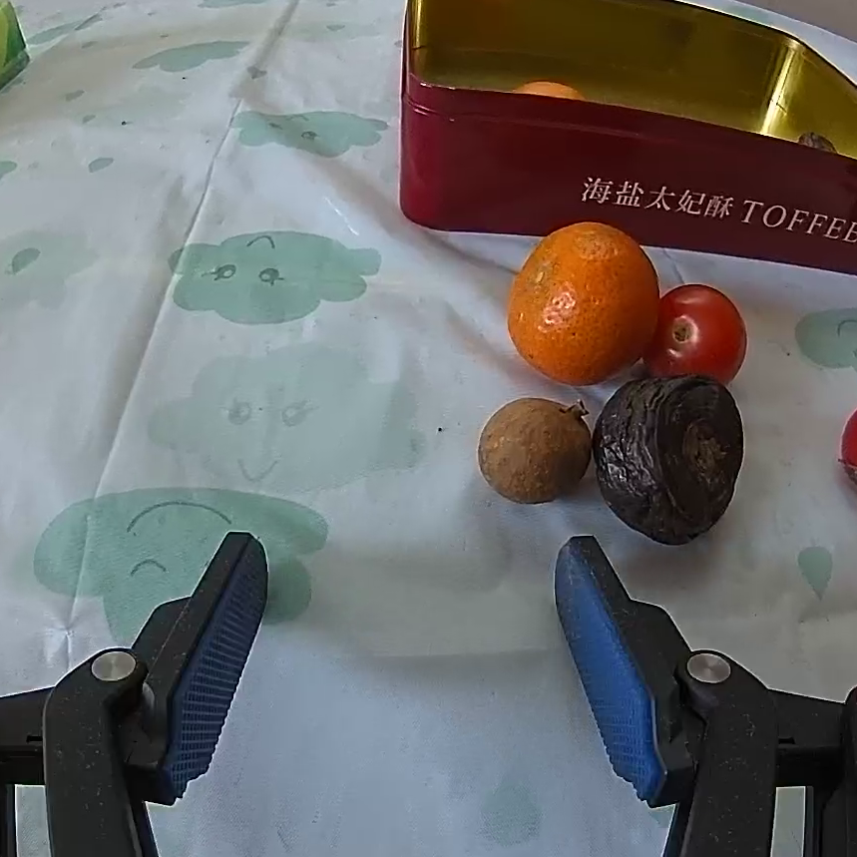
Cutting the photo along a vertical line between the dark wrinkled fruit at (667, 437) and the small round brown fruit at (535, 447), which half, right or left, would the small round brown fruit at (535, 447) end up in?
Left

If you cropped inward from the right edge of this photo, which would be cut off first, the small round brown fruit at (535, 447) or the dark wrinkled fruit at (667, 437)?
The dark wrinkled fruit

